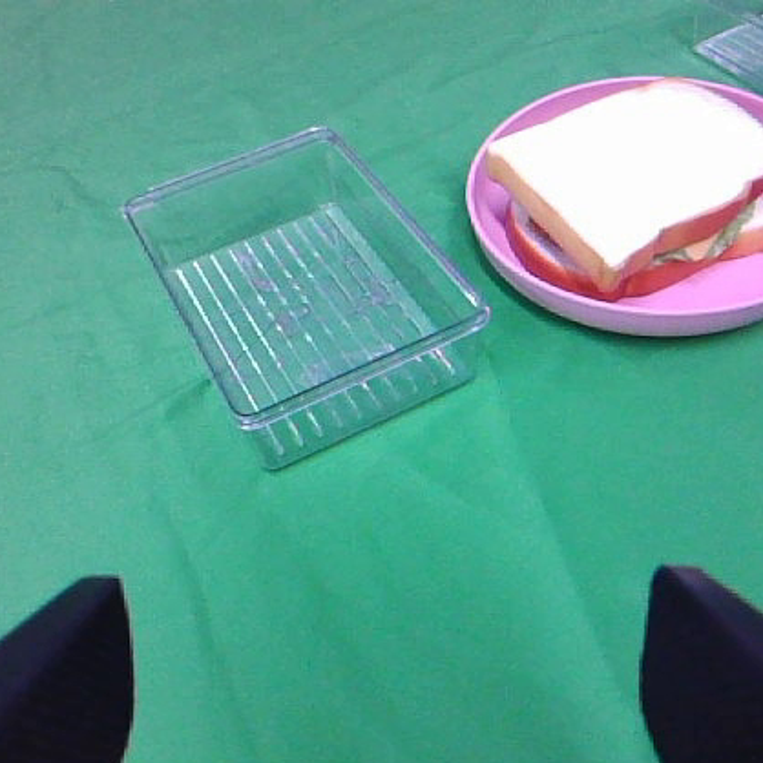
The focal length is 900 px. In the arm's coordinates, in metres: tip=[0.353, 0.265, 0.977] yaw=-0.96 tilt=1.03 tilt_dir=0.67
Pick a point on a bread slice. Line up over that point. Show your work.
Bread slice: at (636, 174)
Where the gripper would land: below the image
Offset right in the image ~ 0.122 m
Offset up in the image ~ 0.343 m
Image right, in the arm's axes = (cos(yaw), sin(yaw)) = (cos(-0.96), sin(-0.96)) = (0.574, -0.819)
Image up, in the arm's axes = (-sin(yaw), cos(yaw)) = (0.819, 0.574)
Move = offset right * image right + offset up * image up = 0.122 * (0.574, -0.819) + 0.343 * (0.819, 0.574) = (0.351, 0.097) m
Goal = tip + move = (0.353, 0.265) + (0.351, 0.097) = (0.704, 0.362) m
Distance to move = sqrt(0.351**2 + 0.097**2) = 0.364 m
Lined up already (within 0.02 m)? 0.364 >= 0.02, so no
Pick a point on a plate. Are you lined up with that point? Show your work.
Plate: at (738, 292)
Where the gripper would land: below the image
Offset right in the image ~ 0.173 m
Offset up in the image ~ 0.291 m
Image right, in the arm's axes = (cos(yaw), sin(yaw)) = (cos(-0.96), sin(-0.96)) = (0.574, -0.819)
Image up, in the arm's axes = (-sin(yaw), cos(yaw)) = (0.819, 0.574)
Move = offset right * image right + offset up * image up = 0.173 * (0.574, -0.819) + 0.291 * (0.819, 0.574) = (0.338, 0.025) m
Goal = tip + move = (0.353, 0.265) + (0.338, 0.025) = (0.691, 0.290) m
Distance to move = sqrt(0.338**2 + 0.025**2) = 0.339 m
Lined up (within 0.02 m)? 0.339 >= 0.02, so no
